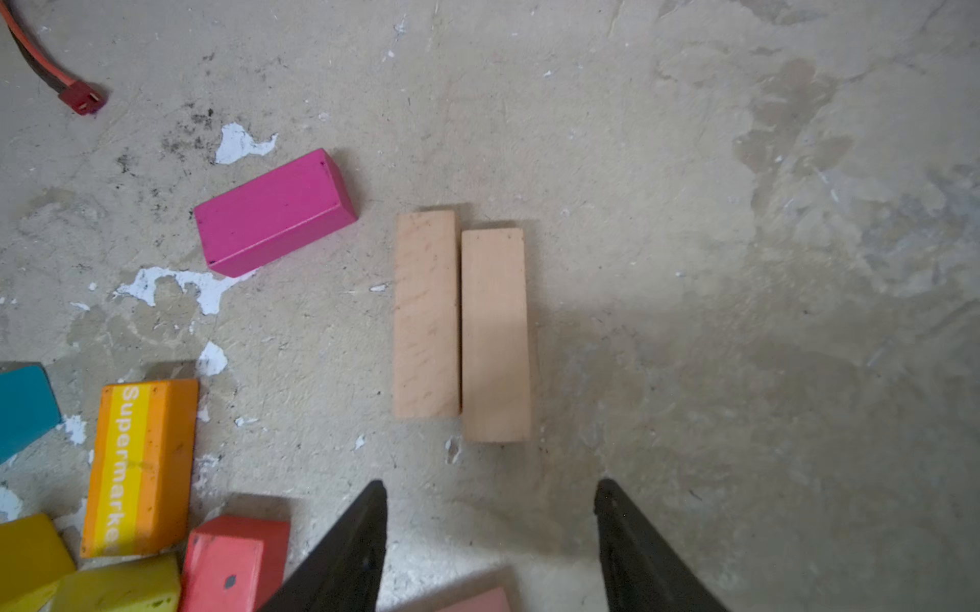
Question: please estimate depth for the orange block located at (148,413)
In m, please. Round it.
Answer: 0.13m

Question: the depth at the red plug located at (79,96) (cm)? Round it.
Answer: 17cm

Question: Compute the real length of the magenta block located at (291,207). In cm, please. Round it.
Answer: 6cm

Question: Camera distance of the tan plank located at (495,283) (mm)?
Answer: 135mm

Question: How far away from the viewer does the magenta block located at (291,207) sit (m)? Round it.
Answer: 0.14m

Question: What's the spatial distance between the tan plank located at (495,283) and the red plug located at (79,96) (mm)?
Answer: 226mm

